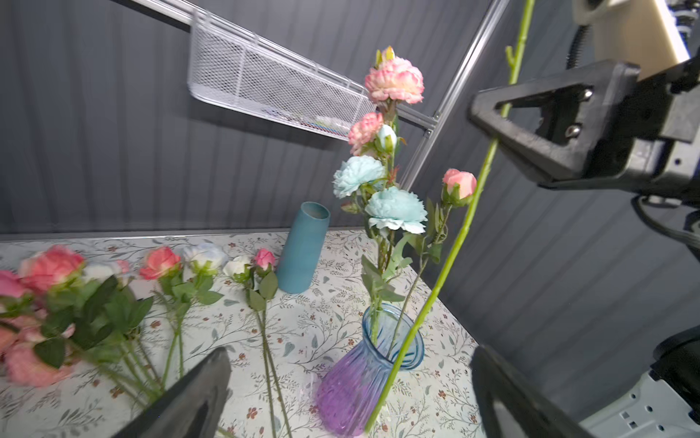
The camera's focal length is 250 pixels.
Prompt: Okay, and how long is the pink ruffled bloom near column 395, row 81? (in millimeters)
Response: 74

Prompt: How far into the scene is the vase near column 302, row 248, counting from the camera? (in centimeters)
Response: 56.1

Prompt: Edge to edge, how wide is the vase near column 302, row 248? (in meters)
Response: 0.082

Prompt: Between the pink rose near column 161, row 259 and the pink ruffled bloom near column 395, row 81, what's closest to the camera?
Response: pink ruffled bloom

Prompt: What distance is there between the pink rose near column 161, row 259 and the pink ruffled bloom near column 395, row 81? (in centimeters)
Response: 54.1

